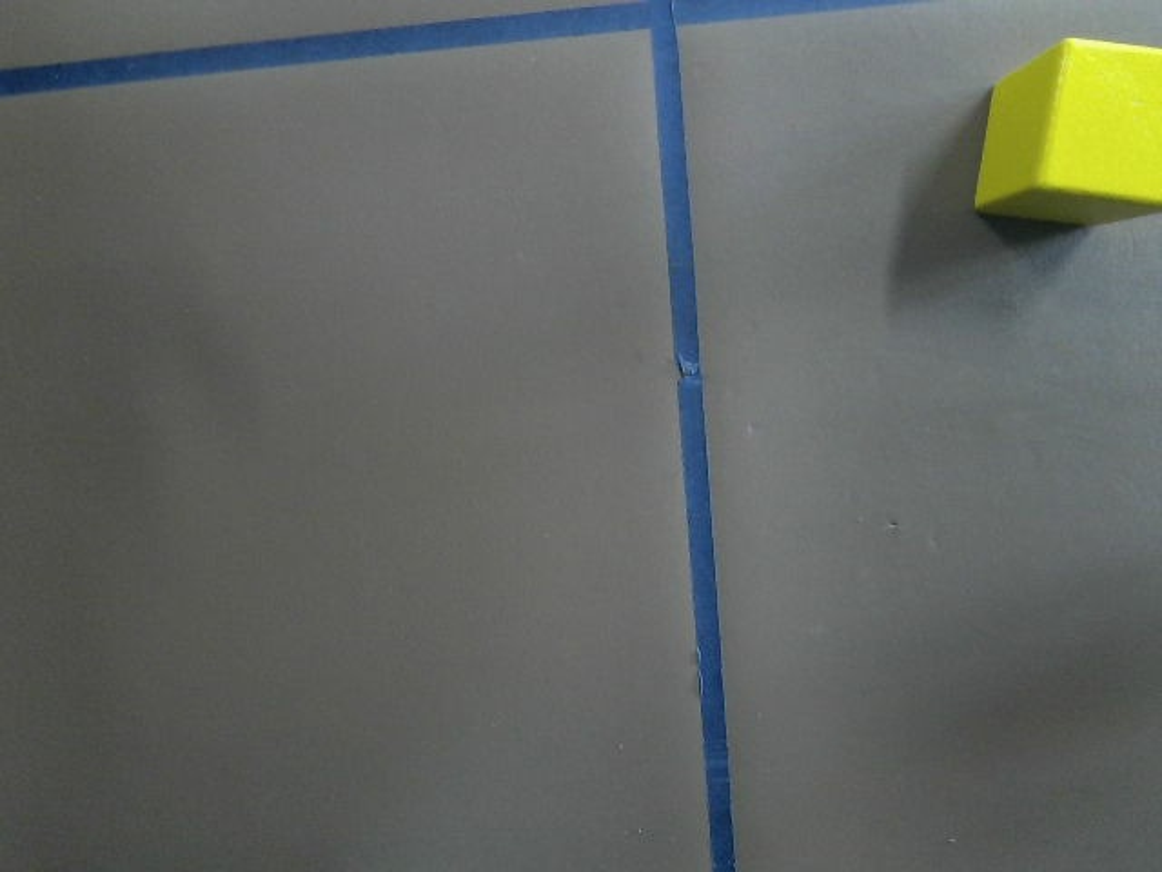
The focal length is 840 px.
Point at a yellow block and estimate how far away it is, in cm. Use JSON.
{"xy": [1075, 118], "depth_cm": 26.8}
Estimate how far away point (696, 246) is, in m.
0.324
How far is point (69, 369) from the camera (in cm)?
33.4
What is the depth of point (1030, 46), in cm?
31.2
